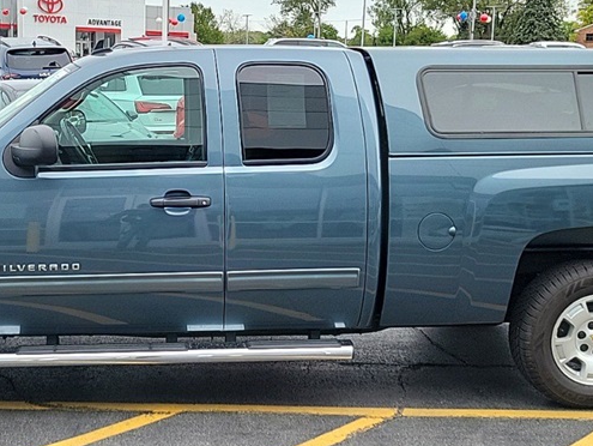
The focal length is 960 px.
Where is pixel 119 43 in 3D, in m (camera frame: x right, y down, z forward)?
(-1.05, -1.06, 5.59)

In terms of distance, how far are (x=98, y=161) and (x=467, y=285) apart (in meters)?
2.02

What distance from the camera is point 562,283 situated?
5193mm

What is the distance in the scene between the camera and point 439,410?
17.4ft

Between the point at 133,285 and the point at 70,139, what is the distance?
0.82 meters

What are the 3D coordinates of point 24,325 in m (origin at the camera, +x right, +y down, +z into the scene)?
(-1.39, 0.52, 4.79)

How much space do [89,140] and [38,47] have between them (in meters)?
16.4

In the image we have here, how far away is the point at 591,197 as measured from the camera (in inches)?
200

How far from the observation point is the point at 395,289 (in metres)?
5.04

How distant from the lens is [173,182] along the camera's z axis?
4.73 m

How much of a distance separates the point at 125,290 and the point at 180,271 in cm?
29

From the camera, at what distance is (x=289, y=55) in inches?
200

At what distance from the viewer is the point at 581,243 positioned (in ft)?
17.4

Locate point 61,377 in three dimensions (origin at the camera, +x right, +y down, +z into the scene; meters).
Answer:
(-1.40, 0.92, 5.62)

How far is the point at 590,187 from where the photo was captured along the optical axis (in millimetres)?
5066

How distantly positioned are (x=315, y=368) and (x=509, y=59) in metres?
2.18

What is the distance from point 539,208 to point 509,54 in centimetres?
87

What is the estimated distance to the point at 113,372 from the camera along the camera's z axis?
18.8 feet
